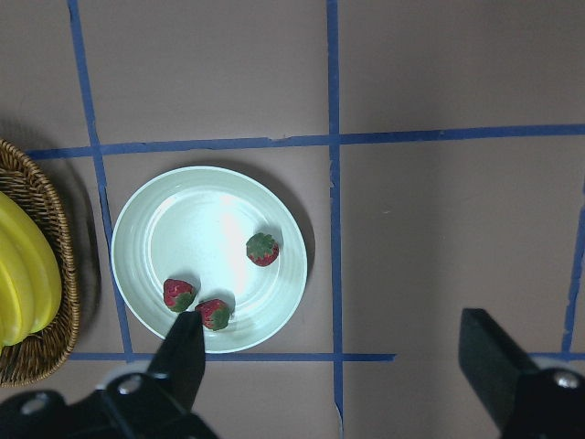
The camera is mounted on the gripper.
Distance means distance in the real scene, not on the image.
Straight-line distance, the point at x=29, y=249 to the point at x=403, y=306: 37.7 cm.
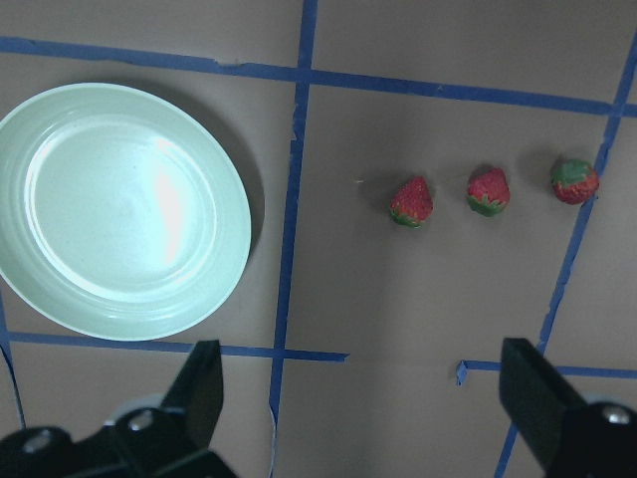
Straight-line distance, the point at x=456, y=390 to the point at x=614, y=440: 37.0 cm.
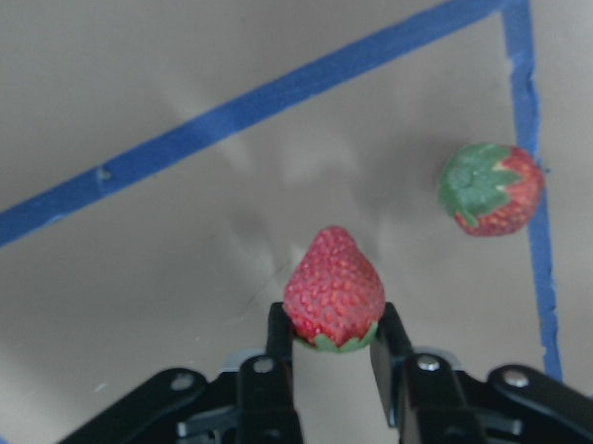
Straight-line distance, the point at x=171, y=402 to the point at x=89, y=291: 7.5 cm.
